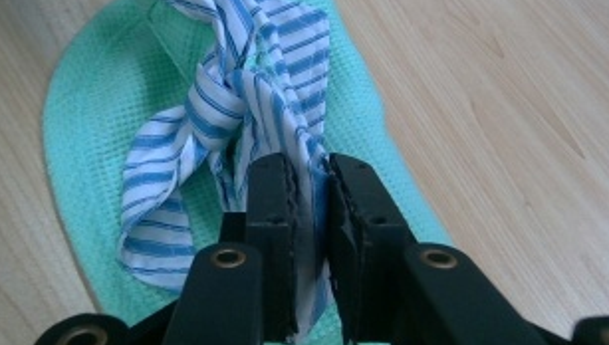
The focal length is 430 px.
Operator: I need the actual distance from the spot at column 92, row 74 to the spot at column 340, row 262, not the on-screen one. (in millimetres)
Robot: 122 millimetres
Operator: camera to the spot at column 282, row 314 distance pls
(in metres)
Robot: 0.072 metres
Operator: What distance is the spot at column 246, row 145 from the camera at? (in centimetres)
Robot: 10.2 centimetres
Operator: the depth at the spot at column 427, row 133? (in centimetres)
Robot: 20.9 centimetres
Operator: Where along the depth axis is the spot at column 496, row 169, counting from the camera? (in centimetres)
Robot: 21.8 centimetres
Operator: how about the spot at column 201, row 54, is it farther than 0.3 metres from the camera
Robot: no
